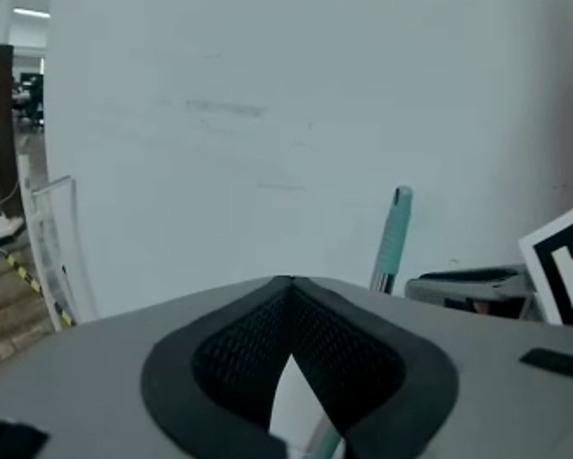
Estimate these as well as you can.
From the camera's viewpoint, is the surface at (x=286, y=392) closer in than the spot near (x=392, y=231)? nope
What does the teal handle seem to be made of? The teal handle seems to be made of plastic.
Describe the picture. A gripper with dark textured fingers faces a scuffed white surface with a teal-handled object, a grey and black object and part of a black-and-white marker on it, and a room is visible at the left.
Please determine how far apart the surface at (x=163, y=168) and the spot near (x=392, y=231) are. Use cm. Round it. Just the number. 37
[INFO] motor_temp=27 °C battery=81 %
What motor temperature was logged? The logged motor temperature was 27 °C.
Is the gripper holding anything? The gripper doesn't appear to be holding anything, though a teal-handled object lies just beyond its fingers.
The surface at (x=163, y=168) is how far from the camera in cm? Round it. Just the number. 42
